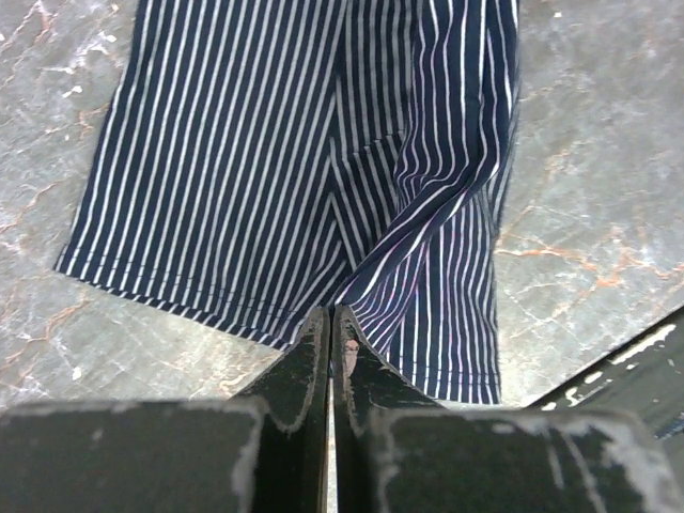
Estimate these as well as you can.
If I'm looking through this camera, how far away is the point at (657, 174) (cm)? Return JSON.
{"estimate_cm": 27.8}
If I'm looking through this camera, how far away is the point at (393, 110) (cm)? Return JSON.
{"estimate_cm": 25.1}
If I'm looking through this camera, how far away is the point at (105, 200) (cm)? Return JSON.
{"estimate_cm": 23.8}
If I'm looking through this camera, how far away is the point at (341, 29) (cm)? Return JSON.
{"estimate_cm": 24.6}
